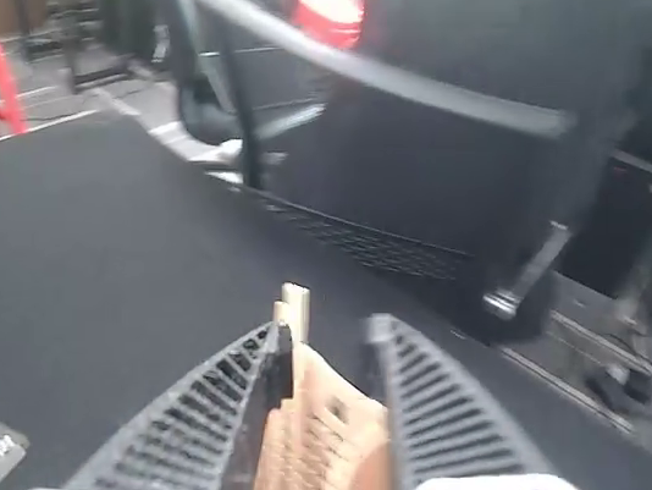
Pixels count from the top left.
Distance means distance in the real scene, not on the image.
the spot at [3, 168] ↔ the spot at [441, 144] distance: 17 inches
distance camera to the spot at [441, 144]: 20 inches
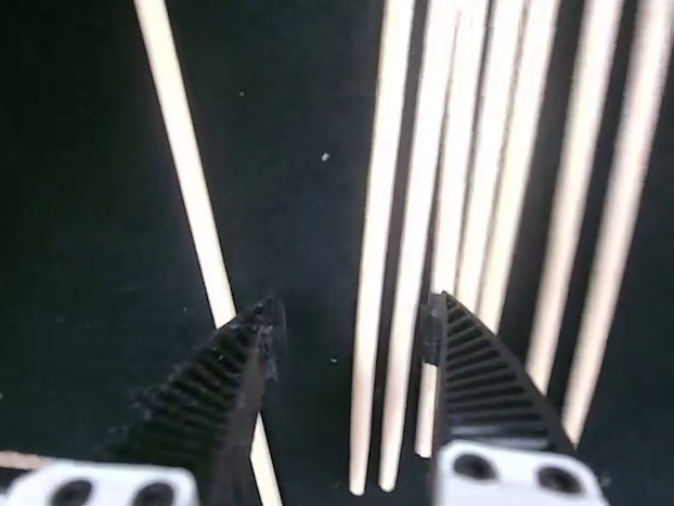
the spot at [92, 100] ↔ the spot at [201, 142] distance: 1 inch
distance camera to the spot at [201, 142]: 5 inches
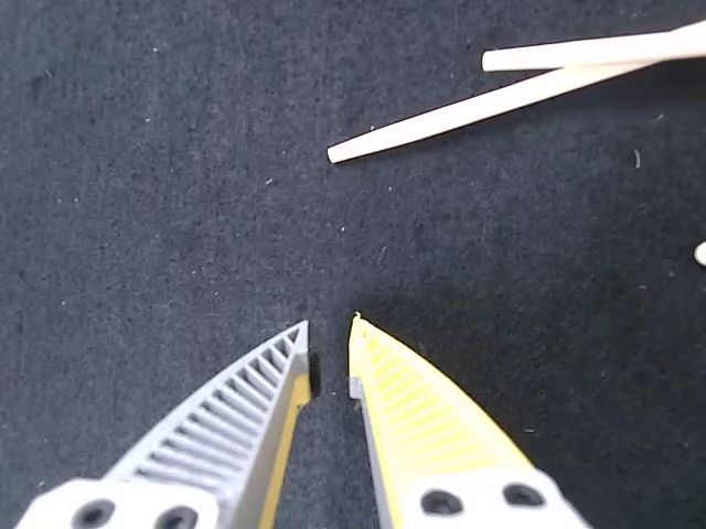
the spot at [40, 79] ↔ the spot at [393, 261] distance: 5 inches
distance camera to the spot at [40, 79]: 6 inches
